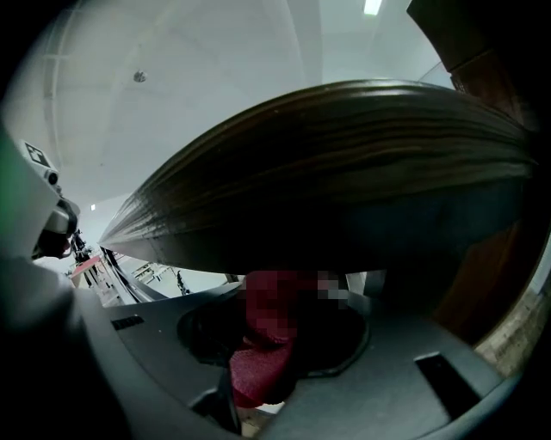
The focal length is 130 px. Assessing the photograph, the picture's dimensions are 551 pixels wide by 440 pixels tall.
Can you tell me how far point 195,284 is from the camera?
3.109m

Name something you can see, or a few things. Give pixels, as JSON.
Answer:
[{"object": "red cloth", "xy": [263, 362]}]

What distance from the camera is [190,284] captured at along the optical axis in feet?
10.624
